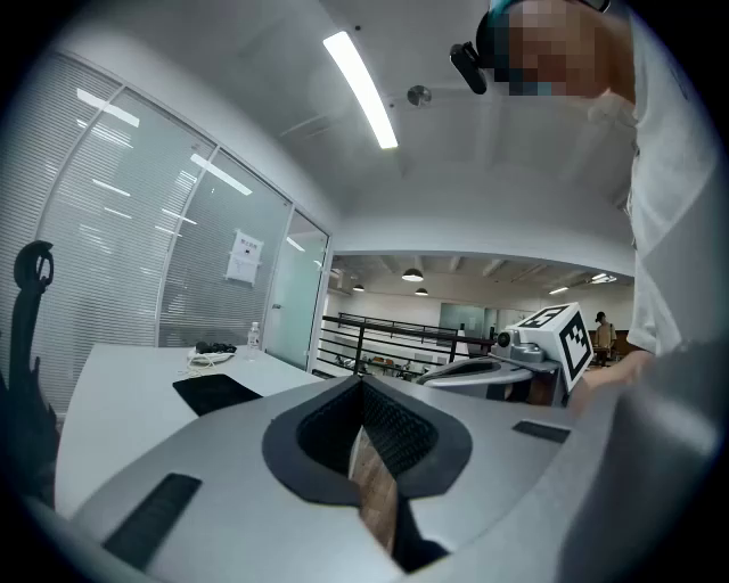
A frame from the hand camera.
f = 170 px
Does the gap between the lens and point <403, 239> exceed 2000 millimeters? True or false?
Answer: true
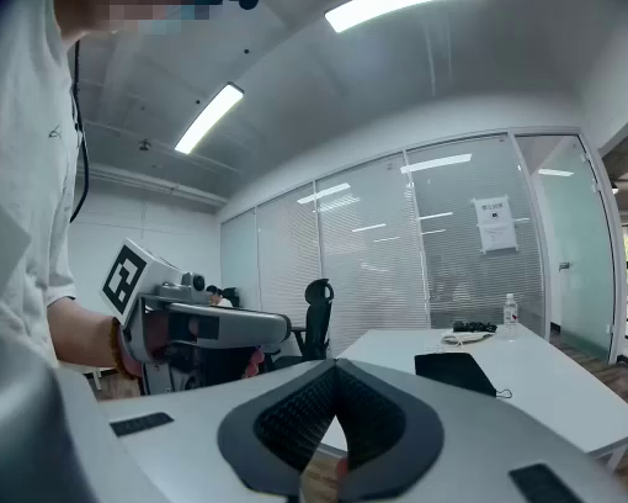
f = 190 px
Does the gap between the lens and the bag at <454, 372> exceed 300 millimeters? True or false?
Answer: true
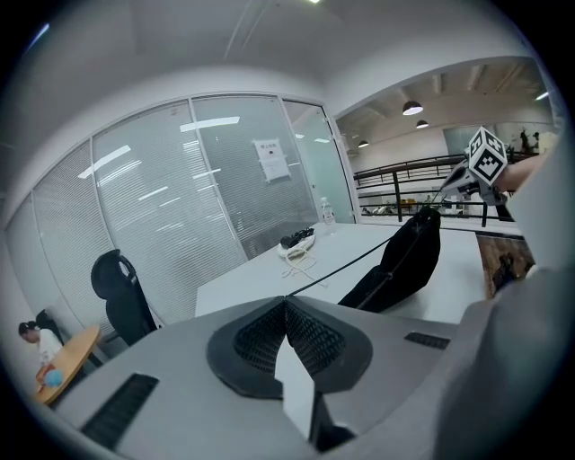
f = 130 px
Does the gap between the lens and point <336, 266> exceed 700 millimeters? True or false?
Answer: false
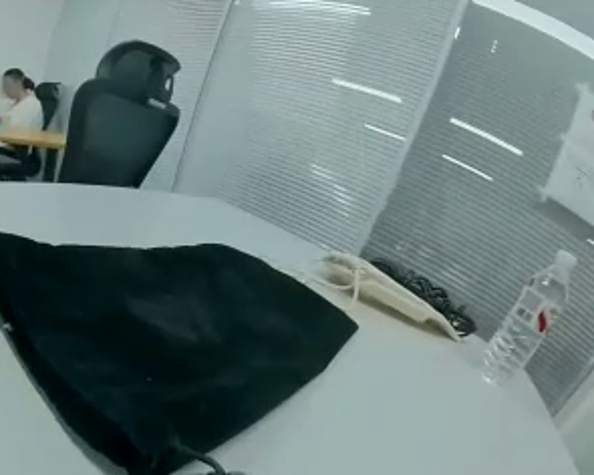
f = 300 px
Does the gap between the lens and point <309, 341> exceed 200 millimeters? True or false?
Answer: true
